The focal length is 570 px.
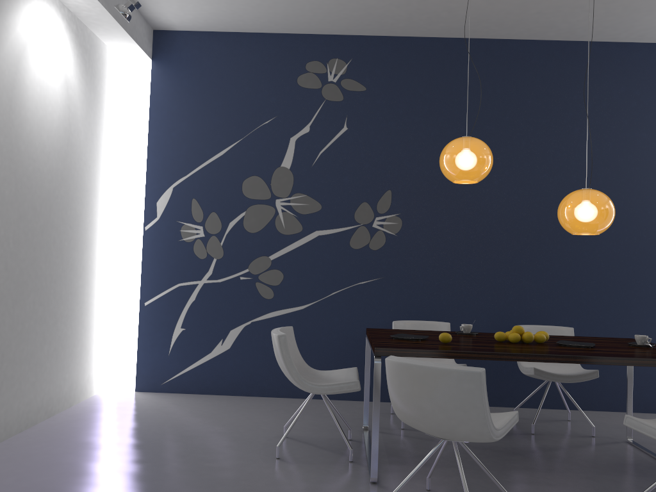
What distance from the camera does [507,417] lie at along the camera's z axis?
2900 millimetres

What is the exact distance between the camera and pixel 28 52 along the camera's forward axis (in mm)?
3934

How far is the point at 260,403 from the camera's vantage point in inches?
202

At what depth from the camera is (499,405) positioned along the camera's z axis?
209 inches

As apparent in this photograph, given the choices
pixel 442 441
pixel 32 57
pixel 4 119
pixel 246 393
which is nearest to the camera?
pixel 442 441

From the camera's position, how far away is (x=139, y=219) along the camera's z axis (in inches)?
227

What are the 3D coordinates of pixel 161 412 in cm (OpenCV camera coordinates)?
(-137, 137, 469)

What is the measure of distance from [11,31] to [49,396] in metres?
2.66

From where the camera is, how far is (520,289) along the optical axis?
5.35 metres

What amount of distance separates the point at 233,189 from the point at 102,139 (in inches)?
49.6

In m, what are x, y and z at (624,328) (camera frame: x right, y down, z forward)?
(2.78, 0.78, 5.31)

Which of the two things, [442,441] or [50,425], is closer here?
[442,441]

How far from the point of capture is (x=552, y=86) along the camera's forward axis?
214 inches

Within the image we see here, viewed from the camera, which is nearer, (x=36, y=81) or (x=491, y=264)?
(x=36, y=81)

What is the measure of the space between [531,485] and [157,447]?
2.37 m

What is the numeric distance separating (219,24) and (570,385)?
4.73 metres

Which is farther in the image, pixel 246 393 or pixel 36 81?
pixel 246 393

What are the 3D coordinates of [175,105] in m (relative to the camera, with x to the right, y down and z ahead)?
(-1.48, -1.36, 5.51)

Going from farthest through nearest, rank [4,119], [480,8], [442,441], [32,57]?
[480,8] > [32,57] > [4,119] > [442,441]

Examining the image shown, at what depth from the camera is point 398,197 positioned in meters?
5.42

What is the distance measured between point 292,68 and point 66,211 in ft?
8.05

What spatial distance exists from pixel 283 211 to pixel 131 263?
1674 mm

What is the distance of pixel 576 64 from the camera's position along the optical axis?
214 inches
